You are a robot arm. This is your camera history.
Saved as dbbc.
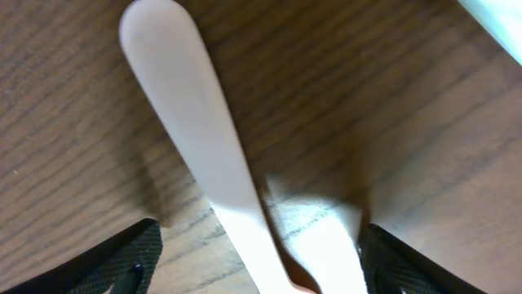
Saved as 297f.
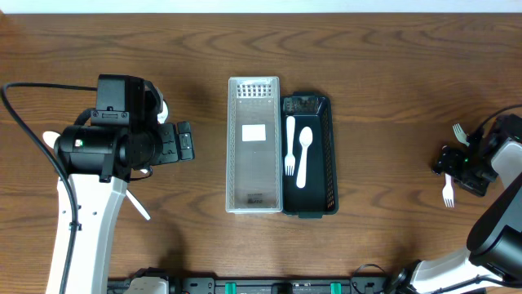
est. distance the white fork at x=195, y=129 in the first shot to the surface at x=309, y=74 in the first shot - 4.0 centimetres.
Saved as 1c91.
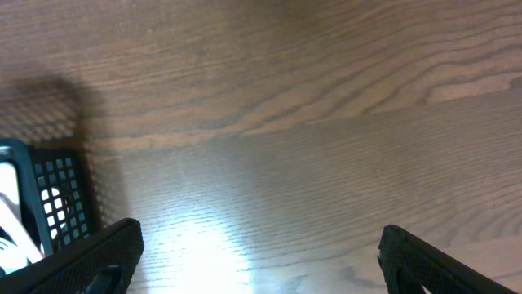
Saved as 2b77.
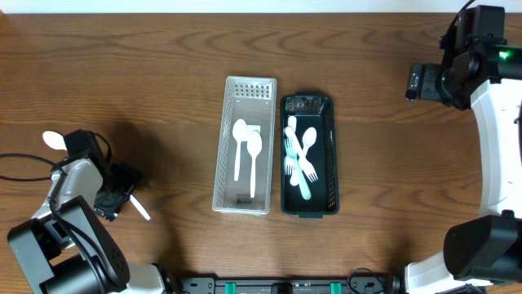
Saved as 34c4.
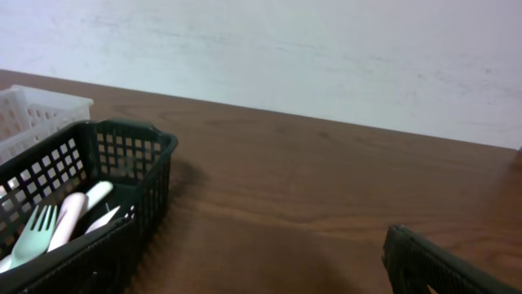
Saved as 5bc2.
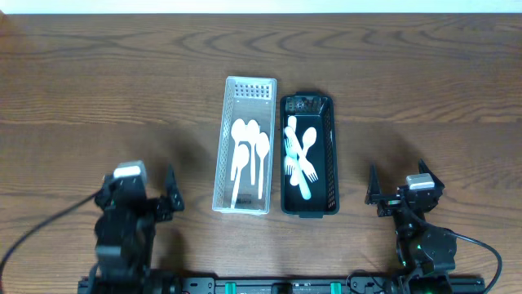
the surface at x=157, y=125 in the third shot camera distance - 30.4 centimetres.
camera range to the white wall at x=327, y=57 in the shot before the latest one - 53.4 centimetres.
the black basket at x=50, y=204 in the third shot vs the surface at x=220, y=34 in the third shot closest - The black basket at x=50, y=204 in the third shot.
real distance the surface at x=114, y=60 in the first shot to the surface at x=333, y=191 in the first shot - 8.4 centimetres.
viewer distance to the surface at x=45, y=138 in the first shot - 9.5 centimetres.
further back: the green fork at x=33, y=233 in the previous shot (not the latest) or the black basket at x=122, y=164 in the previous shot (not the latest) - The black basket.
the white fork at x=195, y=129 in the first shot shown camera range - 8.8 centimetres.
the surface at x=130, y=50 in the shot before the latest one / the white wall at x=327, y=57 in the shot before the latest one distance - 42.2 centimetres.
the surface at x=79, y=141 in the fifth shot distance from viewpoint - 30.5 centimetres.
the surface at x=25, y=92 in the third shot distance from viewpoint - 29.7 centimetres.
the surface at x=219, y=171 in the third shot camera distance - 31.0 centimetres.
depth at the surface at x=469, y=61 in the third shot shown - 30.7 centimetres.
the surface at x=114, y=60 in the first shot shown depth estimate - 8.3 centimetres.
